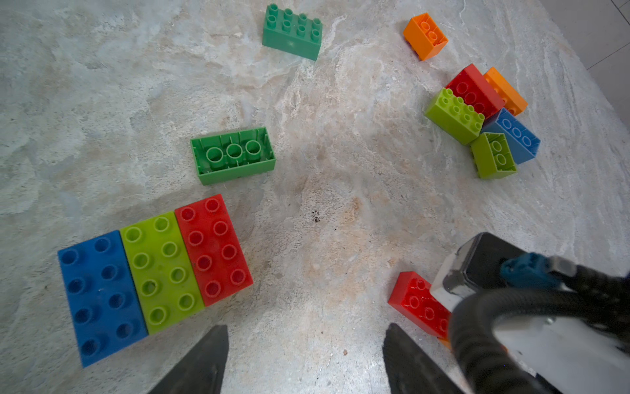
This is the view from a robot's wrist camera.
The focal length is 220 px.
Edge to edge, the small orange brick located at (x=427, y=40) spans 5.2 cm.
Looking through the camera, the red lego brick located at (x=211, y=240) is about 14.4 cm away.
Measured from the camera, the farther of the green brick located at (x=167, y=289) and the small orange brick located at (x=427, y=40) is the small orange brick.
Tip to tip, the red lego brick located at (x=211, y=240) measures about 6.1 cm.
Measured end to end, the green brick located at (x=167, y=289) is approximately 6.1 cm.
